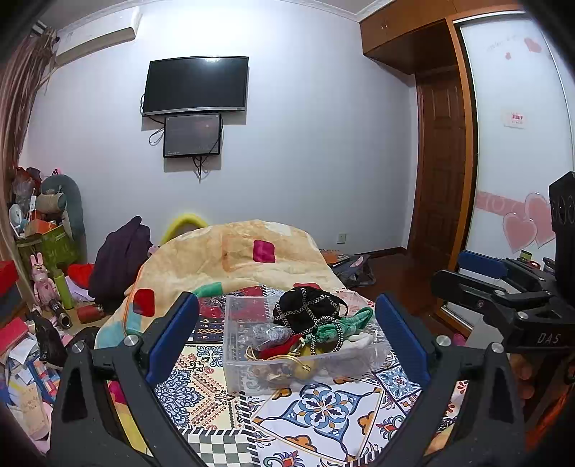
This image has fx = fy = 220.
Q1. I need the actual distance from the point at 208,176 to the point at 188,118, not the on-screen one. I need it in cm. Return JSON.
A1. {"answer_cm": 44}

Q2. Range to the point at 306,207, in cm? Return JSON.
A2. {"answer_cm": 176}

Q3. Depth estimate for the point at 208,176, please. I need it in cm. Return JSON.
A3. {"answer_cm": 145}

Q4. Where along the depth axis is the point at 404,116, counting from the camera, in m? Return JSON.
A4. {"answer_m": 1.83}

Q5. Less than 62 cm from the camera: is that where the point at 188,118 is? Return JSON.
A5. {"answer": false}

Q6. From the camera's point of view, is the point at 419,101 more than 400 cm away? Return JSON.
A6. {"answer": false}

